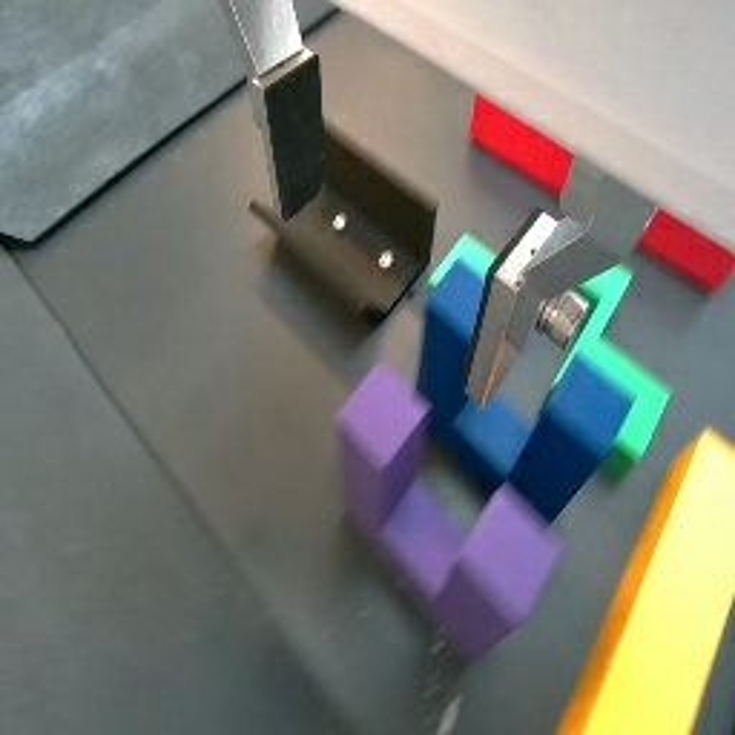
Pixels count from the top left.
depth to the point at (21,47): 382 millimetres
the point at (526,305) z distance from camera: 108 millimetres
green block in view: Yes
